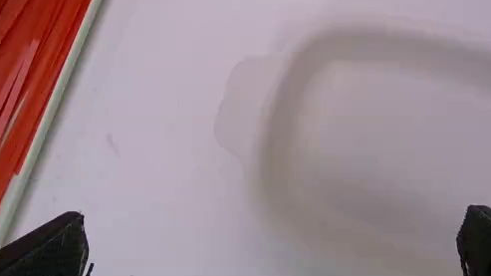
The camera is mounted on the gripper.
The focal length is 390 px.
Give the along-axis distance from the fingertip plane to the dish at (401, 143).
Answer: 14 cm.
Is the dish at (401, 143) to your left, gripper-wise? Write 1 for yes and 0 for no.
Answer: 0
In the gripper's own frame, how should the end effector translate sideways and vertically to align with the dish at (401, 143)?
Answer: Right: 8 cm and down: 7 cm.
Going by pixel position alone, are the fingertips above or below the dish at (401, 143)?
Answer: Below.
